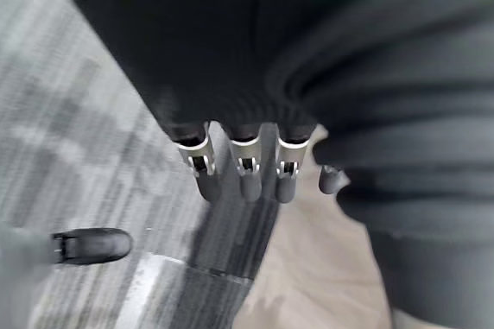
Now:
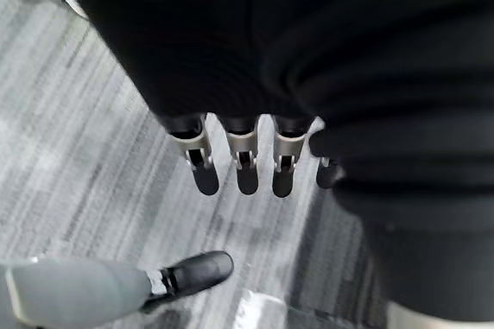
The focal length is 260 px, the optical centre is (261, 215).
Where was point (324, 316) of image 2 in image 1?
[217, 273]
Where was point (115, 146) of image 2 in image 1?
out of view
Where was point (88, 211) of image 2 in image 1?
out of view
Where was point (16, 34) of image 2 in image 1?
out of view
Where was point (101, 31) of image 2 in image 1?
on the gripper
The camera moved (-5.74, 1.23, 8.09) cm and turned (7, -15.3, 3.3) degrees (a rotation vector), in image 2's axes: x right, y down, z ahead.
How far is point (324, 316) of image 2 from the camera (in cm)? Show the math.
In image 1: (217, 273)
Lens distortion: small
Corrected for the turn = (217, 273) rotated by (-7, 15.3, -3.3) degrees = (291, 308)
Shift in x = 291 − 324 = -33 px
Pixels from centre = 291 − 261 = 30 px
Depth = (focal length × move right − pixels from centre × move ahead) / shift = (260 × (-5.74) − 30 × 8.09) / (-33) = (-1492.4 − 242.7) / (-33) = -1735.1 / (-33) = 52.6 cm
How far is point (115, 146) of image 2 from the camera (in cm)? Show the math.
In image 1: out of view, so can't triangulate
Depth ≈ 56.8 cm
